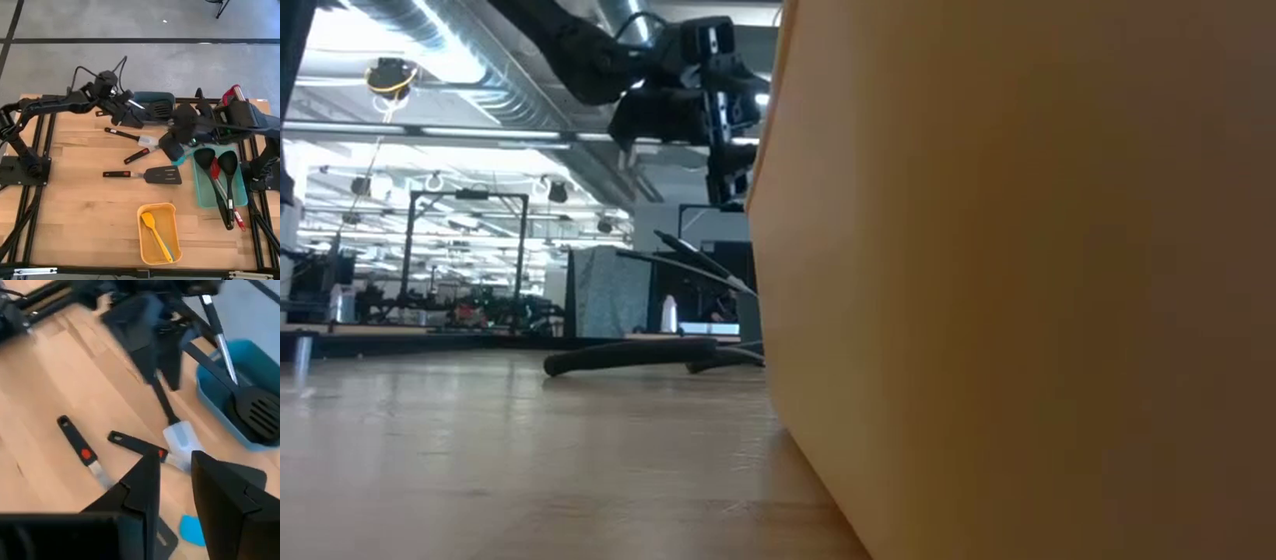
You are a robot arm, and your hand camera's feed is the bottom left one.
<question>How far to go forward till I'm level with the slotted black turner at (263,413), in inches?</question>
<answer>14.1 in</answer>
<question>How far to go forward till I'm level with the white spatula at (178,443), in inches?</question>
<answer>13.4 in</answer>
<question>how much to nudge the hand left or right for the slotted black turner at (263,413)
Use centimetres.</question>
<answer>19.8 cm to the right</answer>
